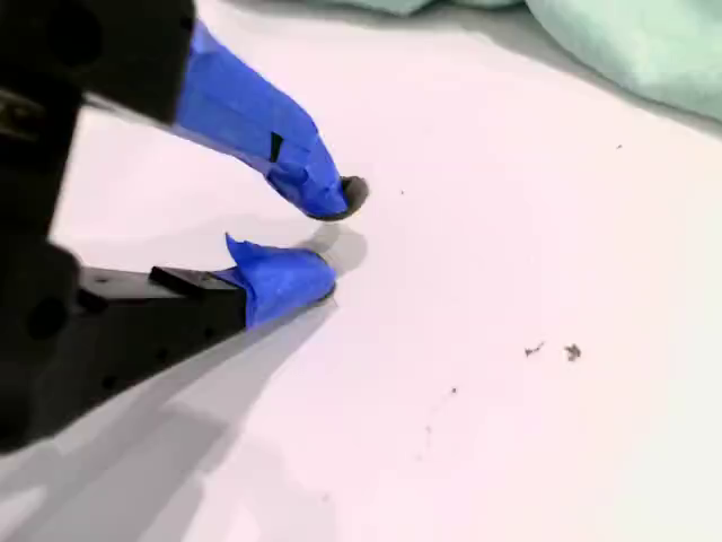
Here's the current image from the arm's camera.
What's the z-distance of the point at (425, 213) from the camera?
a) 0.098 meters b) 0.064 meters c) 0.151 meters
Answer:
c
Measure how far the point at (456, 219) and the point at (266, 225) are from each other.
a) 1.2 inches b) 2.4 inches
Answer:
b
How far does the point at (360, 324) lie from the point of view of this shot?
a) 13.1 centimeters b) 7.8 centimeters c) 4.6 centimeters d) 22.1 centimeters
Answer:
a
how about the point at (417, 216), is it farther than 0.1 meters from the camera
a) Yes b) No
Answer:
a
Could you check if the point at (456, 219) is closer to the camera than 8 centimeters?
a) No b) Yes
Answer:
a
